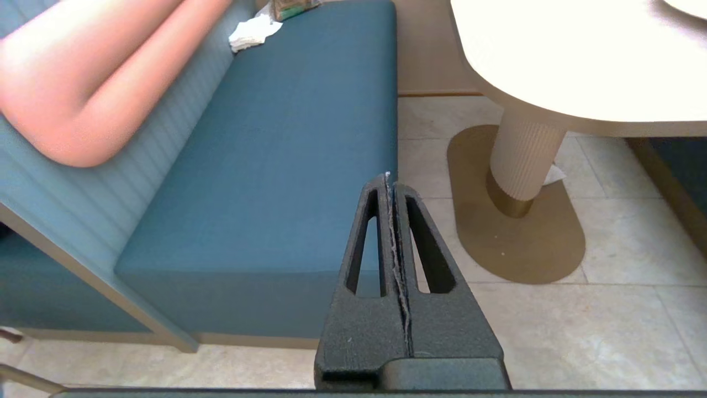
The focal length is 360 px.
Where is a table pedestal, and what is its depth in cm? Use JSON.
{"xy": [519, 228], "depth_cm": 111.9}
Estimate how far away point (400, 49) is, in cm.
147.8
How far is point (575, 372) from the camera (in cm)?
85.3
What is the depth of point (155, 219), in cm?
67.5
